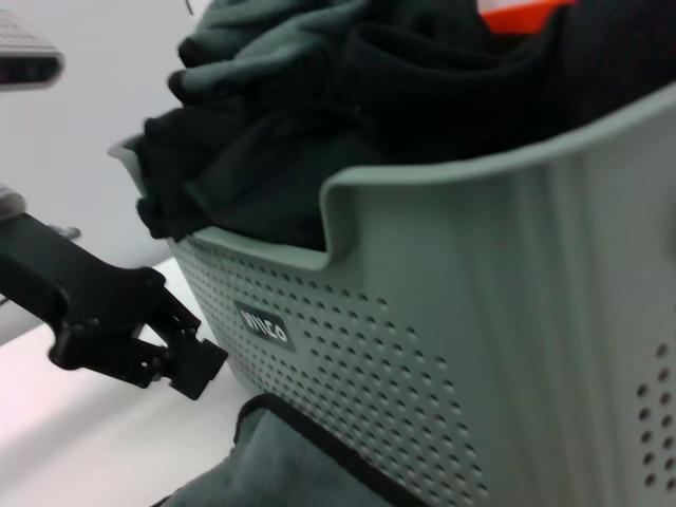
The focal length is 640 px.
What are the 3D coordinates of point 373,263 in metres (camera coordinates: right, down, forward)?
(0.010, 0.003, 0.223)

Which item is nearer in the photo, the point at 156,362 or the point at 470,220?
the point at 470,220

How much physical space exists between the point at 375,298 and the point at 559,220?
0.260 ft

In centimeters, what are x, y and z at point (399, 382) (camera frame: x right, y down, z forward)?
(2.2, 5.1, 25.6)

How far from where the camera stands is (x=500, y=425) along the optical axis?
0.229 m

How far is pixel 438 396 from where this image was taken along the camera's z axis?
0.798 feet

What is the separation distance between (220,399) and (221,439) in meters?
0.048

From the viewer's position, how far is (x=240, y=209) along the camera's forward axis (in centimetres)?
30.4

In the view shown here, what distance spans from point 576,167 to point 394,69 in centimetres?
14.7

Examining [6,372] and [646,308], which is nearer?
[646,308]

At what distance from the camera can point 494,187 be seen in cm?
17.4

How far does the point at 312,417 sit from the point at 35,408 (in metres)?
0.323

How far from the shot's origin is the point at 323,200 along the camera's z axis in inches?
8.29

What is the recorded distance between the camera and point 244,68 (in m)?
0.348

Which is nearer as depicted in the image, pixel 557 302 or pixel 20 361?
pixel 557 302

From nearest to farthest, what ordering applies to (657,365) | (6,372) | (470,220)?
(470,220) → (657,365) → (6,372)

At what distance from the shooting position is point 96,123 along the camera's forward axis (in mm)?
733

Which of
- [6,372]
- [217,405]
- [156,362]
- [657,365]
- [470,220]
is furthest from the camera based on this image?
[6,372]

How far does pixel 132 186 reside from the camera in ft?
2.527

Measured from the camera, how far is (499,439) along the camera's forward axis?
0.234 m

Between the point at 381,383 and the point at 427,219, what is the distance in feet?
0.323

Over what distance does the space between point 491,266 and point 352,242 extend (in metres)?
0.053

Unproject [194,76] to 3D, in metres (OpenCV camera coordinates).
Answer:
(-0.082, -0.098, 0.353)
